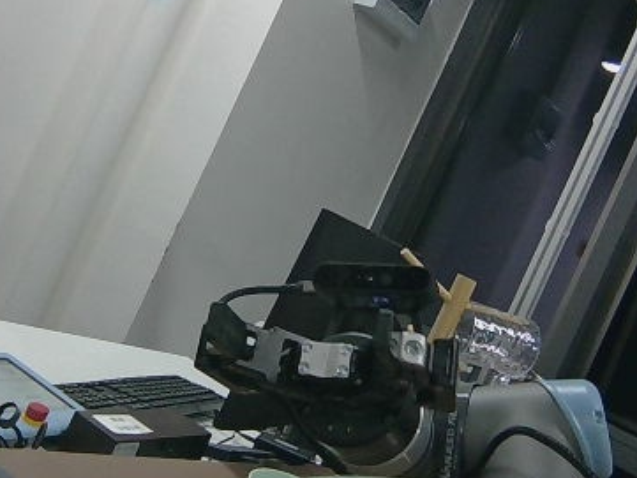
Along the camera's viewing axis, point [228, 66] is 2.61m out.
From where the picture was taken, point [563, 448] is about 0.57m away.
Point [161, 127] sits 2.70m from the camera.
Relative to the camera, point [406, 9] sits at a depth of 2.90m.
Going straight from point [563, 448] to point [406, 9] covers 2.52m.
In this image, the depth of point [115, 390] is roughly 1.38m.
